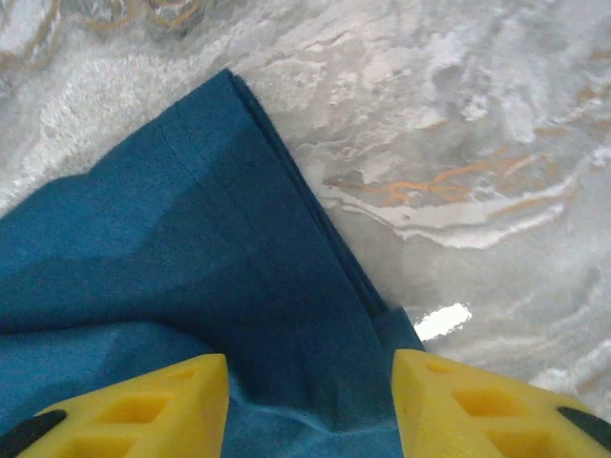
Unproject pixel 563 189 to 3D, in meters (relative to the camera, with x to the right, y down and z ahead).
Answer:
(0.088, -0.014, 0.126)

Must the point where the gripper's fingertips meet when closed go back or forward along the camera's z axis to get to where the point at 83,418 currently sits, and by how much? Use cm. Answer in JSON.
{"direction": "back", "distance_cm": 3.1}

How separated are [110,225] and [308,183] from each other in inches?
2.71

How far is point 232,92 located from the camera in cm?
12.1

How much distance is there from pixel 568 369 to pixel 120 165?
0.577ft

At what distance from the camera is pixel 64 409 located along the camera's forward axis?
6.5 centimetres

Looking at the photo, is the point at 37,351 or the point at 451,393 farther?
the point at 37,351

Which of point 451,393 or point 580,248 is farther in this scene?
point 580,248

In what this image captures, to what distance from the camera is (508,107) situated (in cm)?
12.2

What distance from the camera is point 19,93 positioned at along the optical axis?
0.419ft

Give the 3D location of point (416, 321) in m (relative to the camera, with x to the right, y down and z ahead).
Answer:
(0.040, 0.034, 0.137)

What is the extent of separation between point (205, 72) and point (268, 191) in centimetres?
4.5

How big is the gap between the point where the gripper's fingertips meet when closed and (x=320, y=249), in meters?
0.044

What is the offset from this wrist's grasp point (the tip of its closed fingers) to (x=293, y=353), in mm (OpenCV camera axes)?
(-6, 9, 40)

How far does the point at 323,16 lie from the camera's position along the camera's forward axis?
0.392 feet

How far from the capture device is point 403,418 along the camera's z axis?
0.284 ft

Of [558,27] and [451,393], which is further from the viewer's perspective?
[558,27]

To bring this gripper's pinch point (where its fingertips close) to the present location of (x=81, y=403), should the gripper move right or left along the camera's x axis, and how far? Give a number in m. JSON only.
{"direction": "left", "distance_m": 0.042}

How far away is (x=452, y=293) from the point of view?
0.134 m

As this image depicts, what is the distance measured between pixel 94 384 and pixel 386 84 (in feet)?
0.461

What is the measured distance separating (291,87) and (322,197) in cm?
3.8

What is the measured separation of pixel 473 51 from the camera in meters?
0.120

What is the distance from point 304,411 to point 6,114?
14.9 cm

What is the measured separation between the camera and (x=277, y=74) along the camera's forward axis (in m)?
0.123

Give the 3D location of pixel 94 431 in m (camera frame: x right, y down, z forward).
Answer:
(-0.034, 0.032, 0.059)
